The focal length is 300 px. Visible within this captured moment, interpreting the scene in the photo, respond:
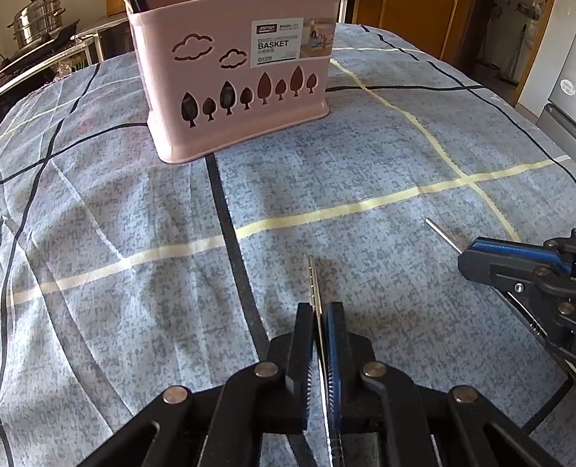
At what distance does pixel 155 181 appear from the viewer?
175 millimetres

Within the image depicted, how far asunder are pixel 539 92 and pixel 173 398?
9.843 feet

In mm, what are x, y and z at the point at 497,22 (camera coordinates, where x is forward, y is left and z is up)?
(1966, -2201, 2354)

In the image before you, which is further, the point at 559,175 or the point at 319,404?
the point at 559,175

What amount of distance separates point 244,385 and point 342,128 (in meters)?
0.19

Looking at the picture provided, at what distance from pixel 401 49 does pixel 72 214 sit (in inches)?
19.44

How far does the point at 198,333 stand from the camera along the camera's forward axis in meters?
0.12

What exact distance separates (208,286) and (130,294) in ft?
0.14

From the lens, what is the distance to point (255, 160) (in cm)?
18.7

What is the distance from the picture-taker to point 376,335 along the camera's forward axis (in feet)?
0.39

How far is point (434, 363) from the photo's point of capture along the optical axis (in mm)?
109

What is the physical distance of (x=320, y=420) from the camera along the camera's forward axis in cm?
9.7

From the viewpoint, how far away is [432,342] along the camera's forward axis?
0.378ft

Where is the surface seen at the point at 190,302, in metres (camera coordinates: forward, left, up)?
(0.127, 0.045, -0.031)

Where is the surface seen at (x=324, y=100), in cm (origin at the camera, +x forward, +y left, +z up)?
(22.8, -2.8, 11.2)

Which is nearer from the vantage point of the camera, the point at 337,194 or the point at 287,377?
the point at 287,377

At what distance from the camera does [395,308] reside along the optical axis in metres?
0.13

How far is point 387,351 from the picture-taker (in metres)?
0.11

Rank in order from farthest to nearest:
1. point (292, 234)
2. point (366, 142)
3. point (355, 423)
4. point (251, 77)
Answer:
point (366, 142) → point (251, 77) → point (292, 234) → point (355, 423)

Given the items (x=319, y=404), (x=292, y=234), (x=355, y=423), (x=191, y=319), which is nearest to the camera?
(x=355, y=423)

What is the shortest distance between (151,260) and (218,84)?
116 mm

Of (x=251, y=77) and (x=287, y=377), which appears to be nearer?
(x=287, y=377)

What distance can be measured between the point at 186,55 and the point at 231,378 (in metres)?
0.17
